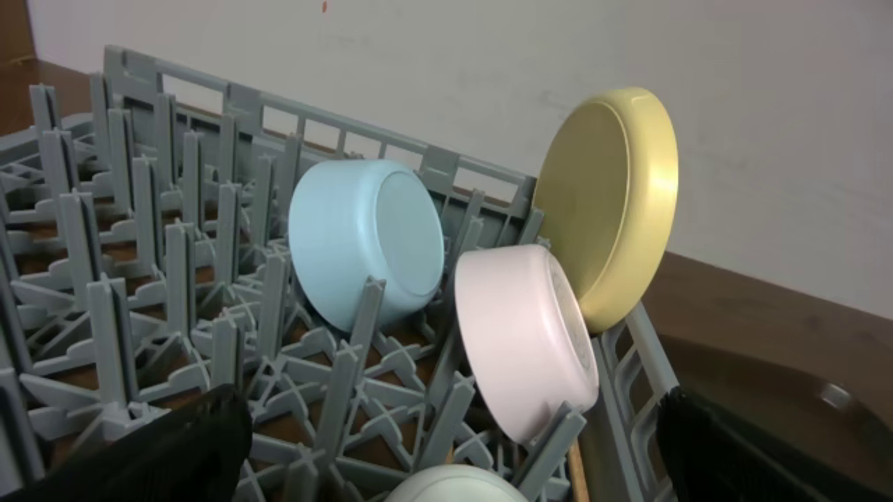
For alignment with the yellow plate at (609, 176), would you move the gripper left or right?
Right.
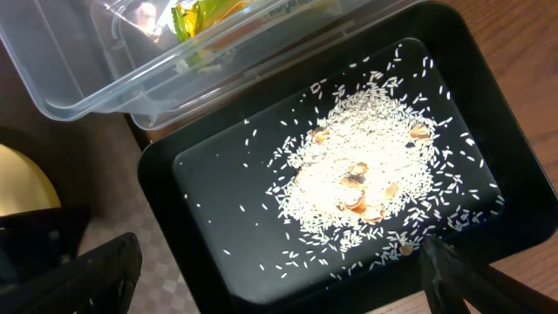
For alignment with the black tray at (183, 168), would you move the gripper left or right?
Left.
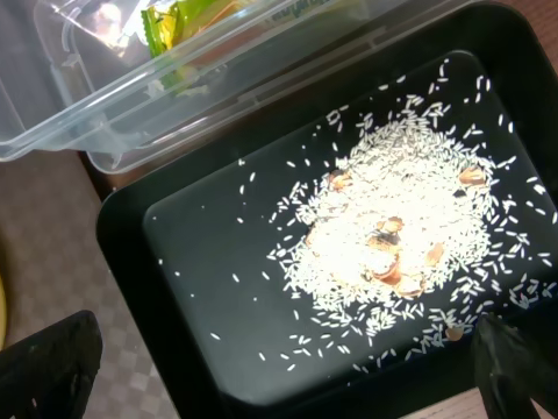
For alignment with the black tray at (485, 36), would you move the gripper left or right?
Right.
